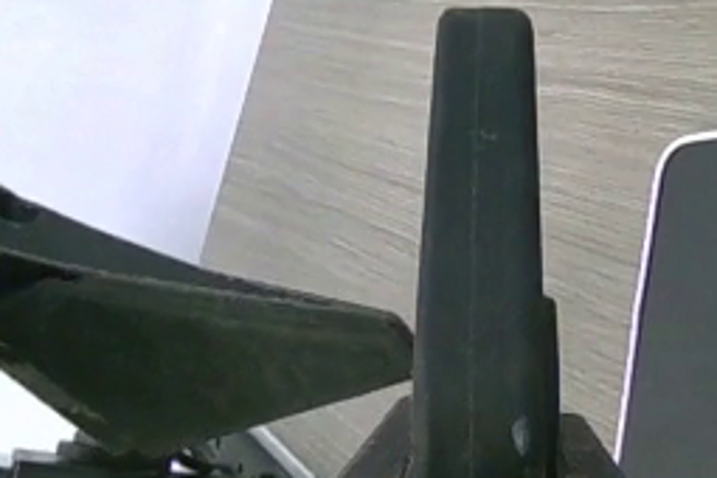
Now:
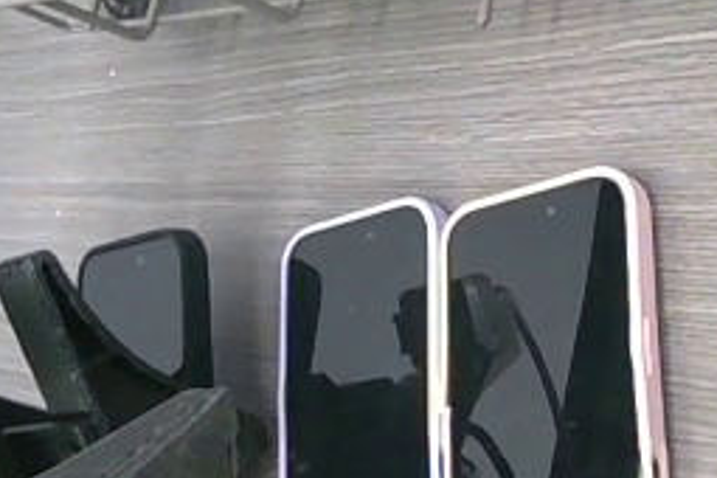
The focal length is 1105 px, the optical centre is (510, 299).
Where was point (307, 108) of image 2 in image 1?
[705, 5]
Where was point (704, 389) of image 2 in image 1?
out of view
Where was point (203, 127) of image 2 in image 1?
[595, 14]
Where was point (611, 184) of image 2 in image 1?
out of view
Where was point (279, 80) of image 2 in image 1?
out of view
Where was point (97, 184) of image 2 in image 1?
hidden
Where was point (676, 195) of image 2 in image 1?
out of view
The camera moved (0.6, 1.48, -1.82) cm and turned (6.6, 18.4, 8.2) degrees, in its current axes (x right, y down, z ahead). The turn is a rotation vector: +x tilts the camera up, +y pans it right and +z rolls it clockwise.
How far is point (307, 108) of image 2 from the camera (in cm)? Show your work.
Same point in image 1: (705, 5)
Lens distortion: small
Corrected for the turn = (705, 5) rotated by (-6.6, -18.4, -8.2) degrees = (313, 139)
Parallax in y = 139 − 108 = 31 px
Pixels from centre = 139 − 299 = -160 px
Depth = (focal length × move down − pixels from centre × move ahead) ÷ parallax = (1105 × 1.48 − (-160) × (-1.82)) ÷ 31 = (1635.4 − 291.2) ÷ 31 = 1344.2 ÷ 31 = 43.4 cm
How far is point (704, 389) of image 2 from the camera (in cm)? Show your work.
Same point in image 1: out of view, so can't triangulate
Depth ≈ 31.2 cm
